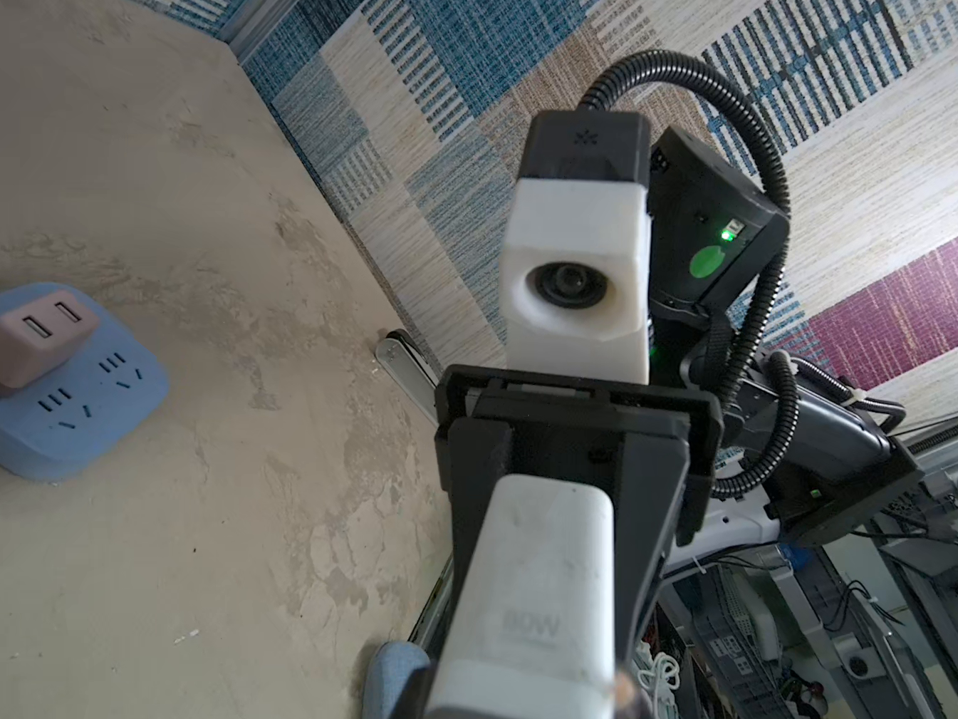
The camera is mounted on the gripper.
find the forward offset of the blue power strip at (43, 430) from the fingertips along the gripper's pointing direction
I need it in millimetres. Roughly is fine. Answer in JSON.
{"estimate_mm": 165}
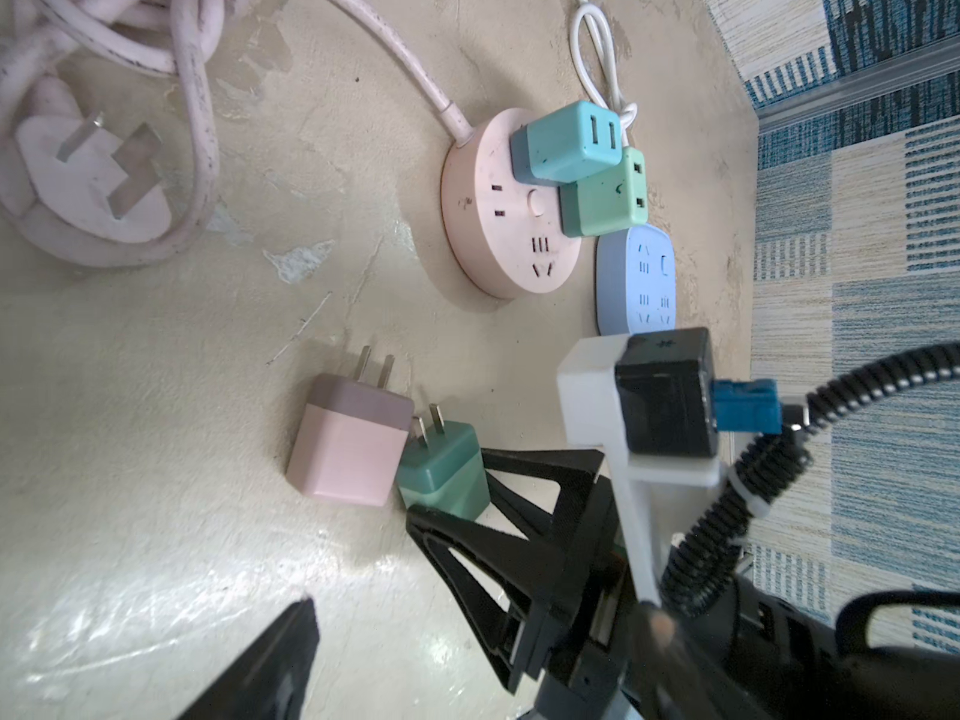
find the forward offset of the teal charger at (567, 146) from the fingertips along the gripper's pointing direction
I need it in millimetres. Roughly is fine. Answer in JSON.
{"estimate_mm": 157}
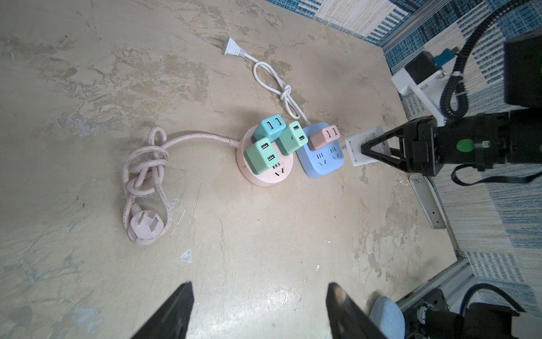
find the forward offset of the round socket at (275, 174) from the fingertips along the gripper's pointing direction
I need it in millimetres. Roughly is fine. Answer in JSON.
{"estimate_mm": 217}
